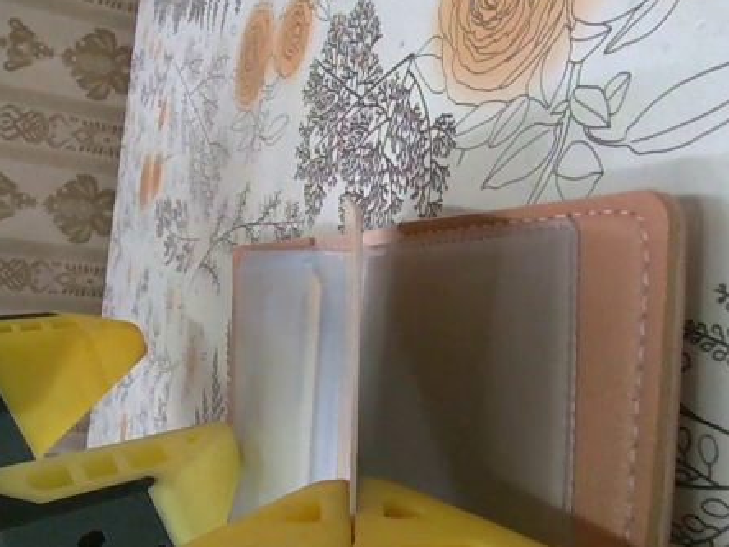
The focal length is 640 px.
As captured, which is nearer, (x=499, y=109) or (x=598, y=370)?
(x=598, y=370)

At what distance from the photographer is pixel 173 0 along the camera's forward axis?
0.40m

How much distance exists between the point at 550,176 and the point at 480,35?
0.118 feet

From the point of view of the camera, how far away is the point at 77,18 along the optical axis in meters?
0.59

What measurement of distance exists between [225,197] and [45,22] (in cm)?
45.5

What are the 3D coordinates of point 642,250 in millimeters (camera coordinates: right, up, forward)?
(34, 3, 78)

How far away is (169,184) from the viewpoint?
0.35 m

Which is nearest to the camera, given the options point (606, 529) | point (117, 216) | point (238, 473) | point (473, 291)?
point (606, 529)

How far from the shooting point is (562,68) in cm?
10.0

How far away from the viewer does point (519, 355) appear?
0.10 metres

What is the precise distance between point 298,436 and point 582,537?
90 mm

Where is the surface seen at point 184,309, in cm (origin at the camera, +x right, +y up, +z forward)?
(-8.4, -1.7, 29.8)

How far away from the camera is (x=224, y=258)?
0.817 ft

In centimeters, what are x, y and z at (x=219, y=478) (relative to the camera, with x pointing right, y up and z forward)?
(-3.9, -5.5, 17.2)

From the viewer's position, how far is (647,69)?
0.284ft

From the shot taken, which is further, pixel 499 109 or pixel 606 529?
pixel 499 109

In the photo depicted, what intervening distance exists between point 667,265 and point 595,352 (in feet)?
0.05

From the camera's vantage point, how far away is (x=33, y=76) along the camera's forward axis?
0.58m

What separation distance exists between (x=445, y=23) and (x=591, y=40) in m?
0.04

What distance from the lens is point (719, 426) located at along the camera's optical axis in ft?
0.24

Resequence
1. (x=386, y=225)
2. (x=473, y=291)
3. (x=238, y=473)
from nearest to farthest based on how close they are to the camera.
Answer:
(x=473, y=291) < (x=386, y=225) < (x=238, y=473)

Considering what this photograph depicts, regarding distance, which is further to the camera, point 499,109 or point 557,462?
point 499,109

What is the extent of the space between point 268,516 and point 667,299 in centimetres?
5.4
